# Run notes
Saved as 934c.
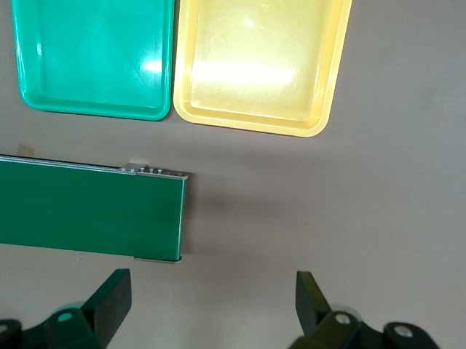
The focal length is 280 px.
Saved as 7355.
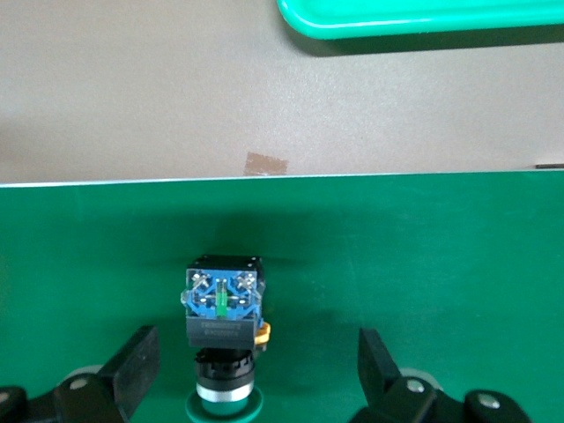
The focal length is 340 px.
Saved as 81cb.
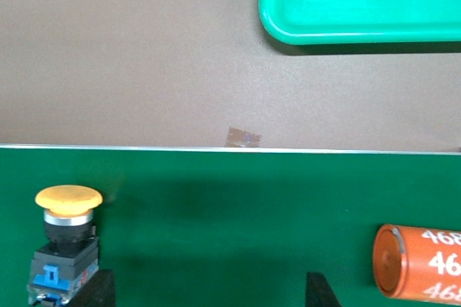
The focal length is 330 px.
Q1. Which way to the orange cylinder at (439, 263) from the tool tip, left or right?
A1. Right.

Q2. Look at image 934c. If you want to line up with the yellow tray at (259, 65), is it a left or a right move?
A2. Right.

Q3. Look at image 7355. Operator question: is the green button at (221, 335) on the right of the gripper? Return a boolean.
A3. False

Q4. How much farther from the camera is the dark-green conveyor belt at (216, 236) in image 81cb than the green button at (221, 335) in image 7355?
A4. 7.8 cm.

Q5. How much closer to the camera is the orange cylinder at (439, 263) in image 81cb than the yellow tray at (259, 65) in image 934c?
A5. 29.7 cm.

